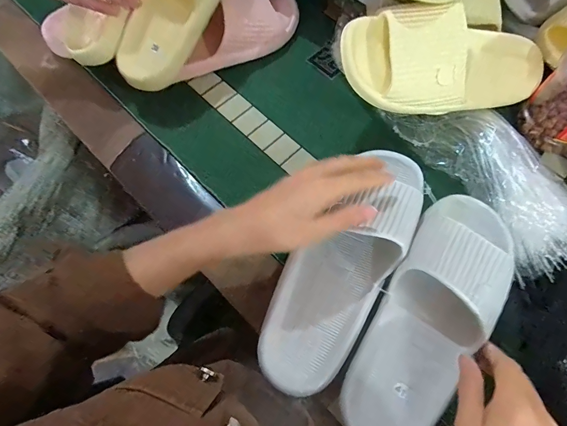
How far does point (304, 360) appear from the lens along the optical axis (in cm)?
32.2

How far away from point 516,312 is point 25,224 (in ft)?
2.092

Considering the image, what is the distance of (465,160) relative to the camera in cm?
39.5

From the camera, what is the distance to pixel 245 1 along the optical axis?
45.7 cm

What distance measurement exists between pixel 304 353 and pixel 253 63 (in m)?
0.403

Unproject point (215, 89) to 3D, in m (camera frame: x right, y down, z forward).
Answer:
(-0.091, -0.170, 0.475)

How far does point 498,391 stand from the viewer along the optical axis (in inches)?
9.43

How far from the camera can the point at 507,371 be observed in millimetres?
248

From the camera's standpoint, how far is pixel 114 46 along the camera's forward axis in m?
0.449

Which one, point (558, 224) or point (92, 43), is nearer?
point (558, 224)

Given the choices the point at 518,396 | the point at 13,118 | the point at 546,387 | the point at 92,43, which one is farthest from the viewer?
the point at 13,118

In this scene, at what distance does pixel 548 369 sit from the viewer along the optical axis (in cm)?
31.2

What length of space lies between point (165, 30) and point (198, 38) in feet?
0.127

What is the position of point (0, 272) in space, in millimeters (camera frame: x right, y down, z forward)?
(-366, 77, 477)

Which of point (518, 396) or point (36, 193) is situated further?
point (36, 193)

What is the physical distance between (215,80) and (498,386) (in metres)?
0.476

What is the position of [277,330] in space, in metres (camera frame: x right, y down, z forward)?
(-0.005, 0.116, 0.333)

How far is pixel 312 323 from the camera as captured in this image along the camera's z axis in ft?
1.102

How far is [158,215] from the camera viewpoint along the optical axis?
0.443 meters

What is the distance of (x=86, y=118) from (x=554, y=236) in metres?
0.591

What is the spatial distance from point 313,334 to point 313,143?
0.237m

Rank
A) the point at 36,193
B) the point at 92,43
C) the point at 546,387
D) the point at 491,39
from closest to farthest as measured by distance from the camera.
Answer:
the point at 546,387 < the point at 491,39 < the point at 92,43 < the point at 36,193

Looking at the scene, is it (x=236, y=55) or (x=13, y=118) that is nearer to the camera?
(x=236, y=55)
